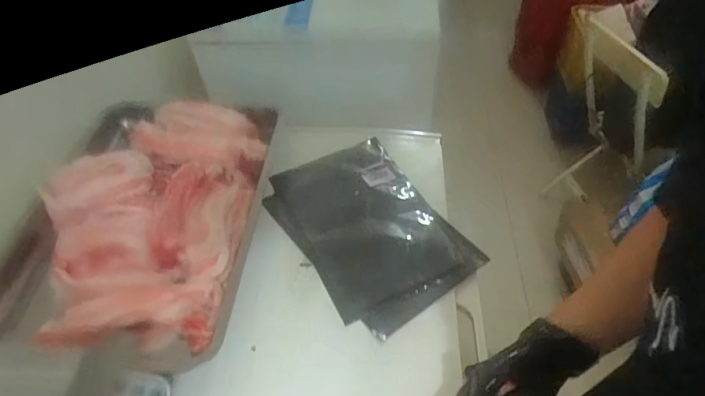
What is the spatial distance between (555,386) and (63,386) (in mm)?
486

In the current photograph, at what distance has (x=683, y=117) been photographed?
121.4 cm

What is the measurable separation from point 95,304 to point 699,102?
1.506 meters

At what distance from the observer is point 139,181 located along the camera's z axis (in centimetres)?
60.2

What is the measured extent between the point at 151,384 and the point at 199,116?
43.6 cm

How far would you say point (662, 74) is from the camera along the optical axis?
1.149 metres

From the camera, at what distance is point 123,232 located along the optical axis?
619 millimetres

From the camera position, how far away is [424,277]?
1.973ft

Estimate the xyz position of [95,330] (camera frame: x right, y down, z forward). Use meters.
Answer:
(-0.311, 0.161, 0.541)

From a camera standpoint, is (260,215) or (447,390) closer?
(447,390)

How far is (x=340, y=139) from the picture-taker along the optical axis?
79.9 centimetres

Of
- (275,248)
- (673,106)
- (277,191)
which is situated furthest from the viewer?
(673,106)

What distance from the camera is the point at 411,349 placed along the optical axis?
0.550 m

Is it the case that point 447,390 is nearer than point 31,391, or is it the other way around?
point 31,391

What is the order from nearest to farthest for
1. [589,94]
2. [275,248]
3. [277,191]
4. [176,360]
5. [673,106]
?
[176,360]
[275,248]
[277,191]
[673,106]
[589,94]

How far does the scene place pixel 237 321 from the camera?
0.583 meters

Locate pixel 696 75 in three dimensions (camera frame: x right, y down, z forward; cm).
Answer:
(94.4, -33.6, 122.6)

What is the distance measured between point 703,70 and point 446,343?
1.222m

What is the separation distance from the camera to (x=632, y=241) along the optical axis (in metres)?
0.472

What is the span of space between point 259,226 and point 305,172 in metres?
0.111

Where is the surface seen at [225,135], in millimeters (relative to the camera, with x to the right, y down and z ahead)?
(-213, -105, 747)

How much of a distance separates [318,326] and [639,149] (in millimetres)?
1191

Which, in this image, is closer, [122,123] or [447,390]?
[447,390]
